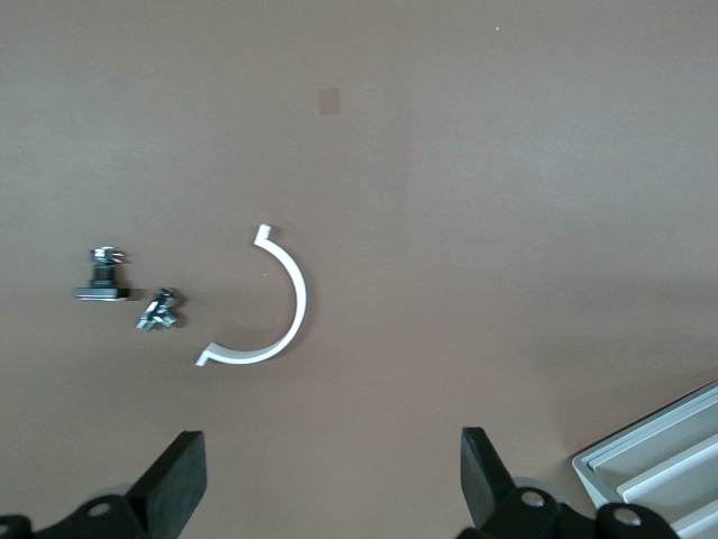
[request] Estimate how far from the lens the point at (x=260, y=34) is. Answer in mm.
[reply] Somewhere near 496 mm.
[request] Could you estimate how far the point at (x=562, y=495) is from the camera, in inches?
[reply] 23.4 in from the camera.
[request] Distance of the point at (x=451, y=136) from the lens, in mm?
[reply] Roughly 519 mm.
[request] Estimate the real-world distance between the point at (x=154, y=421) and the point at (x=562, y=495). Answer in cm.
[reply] I get 56.1 cm.
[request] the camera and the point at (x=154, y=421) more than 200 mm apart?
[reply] yes
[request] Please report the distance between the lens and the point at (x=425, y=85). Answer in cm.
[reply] Depth: 51.0 cm.
